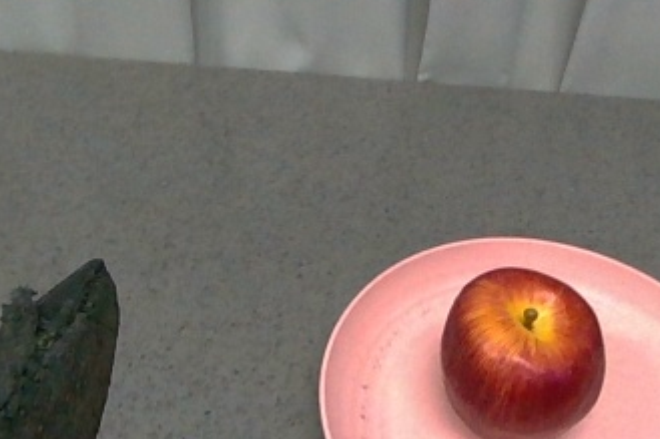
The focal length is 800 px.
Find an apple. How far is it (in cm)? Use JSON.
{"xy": [522, 349], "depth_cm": 36.3}
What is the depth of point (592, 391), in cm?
37.1
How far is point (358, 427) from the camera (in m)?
0.391
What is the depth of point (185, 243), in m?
0.523
